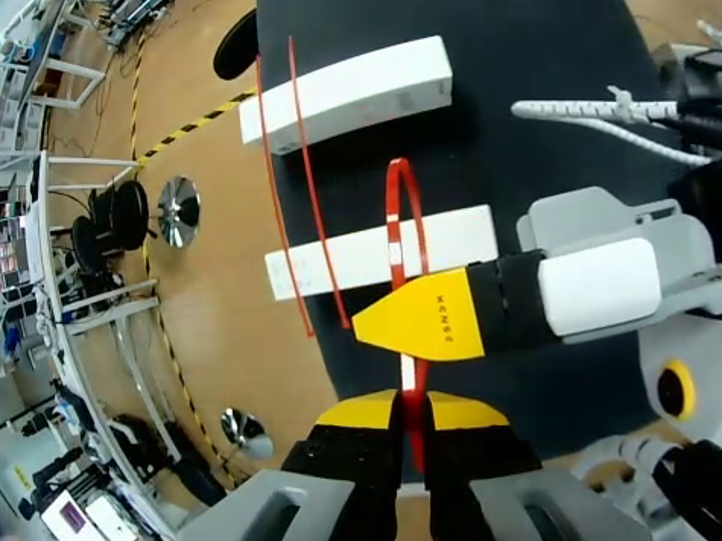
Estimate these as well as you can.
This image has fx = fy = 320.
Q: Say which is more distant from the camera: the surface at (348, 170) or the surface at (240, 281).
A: the surface at (240, 281)
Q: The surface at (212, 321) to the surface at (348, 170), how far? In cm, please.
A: 142.7 centimetres
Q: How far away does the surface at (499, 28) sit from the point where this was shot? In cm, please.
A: 36.7 centimetres
